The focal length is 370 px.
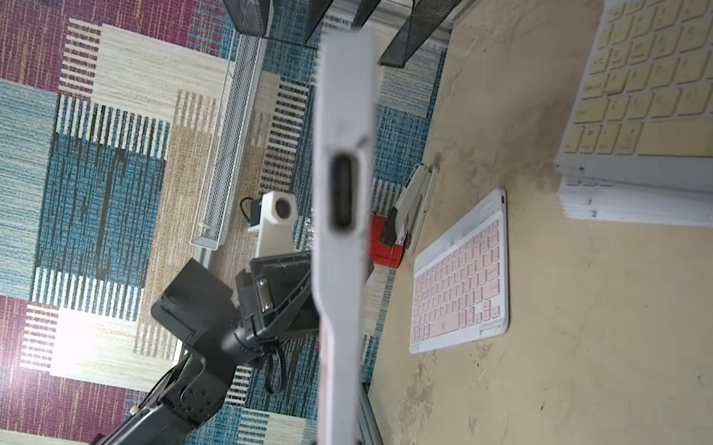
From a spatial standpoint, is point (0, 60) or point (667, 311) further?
point (0, 60)

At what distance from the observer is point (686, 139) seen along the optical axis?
8.53 inches

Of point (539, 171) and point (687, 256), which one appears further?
point (539, 171)

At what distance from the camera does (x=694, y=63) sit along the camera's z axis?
0.222 m

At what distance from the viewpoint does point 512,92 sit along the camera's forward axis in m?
0.465

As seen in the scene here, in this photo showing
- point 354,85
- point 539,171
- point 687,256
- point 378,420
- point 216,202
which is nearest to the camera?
point 354,85

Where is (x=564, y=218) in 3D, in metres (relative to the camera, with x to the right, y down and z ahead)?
(0.174, -0.002, 0.328)

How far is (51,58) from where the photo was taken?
0.700 m

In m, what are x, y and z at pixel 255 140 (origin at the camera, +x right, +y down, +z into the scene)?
(-0.216, -0.159, 0.779)

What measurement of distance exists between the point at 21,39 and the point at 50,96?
0.107 m

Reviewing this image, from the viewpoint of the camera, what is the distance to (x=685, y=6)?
0.774 ft

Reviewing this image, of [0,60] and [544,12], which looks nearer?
[544,12]

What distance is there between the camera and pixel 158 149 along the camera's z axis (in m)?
0.744

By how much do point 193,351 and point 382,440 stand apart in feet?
1.272

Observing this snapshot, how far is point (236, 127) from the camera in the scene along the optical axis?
2.413ft

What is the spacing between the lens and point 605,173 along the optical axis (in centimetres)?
26.4

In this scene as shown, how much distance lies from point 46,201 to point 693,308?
0.955 meters

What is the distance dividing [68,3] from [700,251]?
975mm

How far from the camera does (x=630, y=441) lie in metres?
0.230

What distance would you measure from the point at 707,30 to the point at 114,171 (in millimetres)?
853

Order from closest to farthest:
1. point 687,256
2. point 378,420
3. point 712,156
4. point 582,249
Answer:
point 712,156
point 687,256
point 582,249
point 378,420

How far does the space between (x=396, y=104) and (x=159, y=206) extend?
0.537 m

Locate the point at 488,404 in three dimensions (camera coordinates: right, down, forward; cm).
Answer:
(12.8, 16.7, 36.8)
